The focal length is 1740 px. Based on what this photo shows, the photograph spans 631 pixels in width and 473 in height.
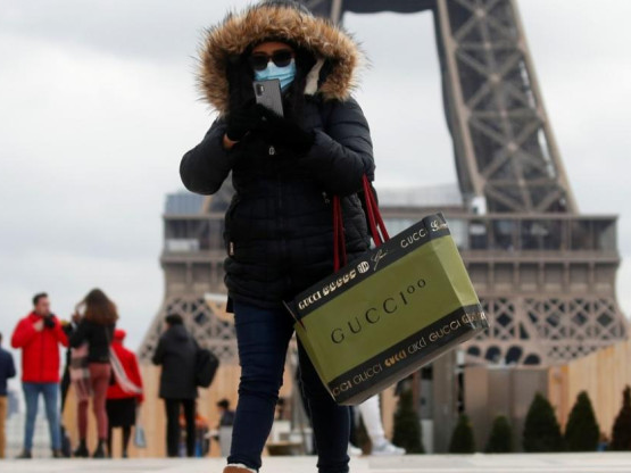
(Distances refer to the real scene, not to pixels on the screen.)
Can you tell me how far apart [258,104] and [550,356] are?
143 ft

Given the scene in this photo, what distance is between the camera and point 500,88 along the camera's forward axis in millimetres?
53168

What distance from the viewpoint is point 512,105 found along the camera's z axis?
53583mm

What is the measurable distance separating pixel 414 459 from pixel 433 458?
16 centimetres

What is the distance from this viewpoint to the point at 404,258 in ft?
17.1

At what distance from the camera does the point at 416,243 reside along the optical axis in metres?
5.23

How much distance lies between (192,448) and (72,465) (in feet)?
22.5

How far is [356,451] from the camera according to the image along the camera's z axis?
1242 centimetres

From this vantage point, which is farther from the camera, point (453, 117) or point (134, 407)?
point (453, 117)

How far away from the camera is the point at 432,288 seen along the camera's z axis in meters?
5.20

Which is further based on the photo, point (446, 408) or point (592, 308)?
point (592, 308)

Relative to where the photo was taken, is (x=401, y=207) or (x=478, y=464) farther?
(x=401, y=207)

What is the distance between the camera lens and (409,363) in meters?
5.19

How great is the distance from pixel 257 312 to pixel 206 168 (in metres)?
0.47

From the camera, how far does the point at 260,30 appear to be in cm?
533

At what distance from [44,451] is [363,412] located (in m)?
24.0

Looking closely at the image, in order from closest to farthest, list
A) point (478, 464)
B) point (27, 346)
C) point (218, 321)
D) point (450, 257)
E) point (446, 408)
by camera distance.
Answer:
point (450, 257) → point (478, 464) → point (27, 346) → point (446, 408) → point (218, 321)

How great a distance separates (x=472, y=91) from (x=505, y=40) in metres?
2.02

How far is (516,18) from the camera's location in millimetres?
52395

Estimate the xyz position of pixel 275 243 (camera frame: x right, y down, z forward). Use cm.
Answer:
(-12, 2, 534)

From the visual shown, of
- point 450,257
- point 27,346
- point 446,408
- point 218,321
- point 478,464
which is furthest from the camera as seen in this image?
point 218,321

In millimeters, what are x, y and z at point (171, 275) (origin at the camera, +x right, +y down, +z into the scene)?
(-4261, 1158, 51231)

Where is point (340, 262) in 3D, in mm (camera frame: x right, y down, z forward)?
(77, 79, 5374)
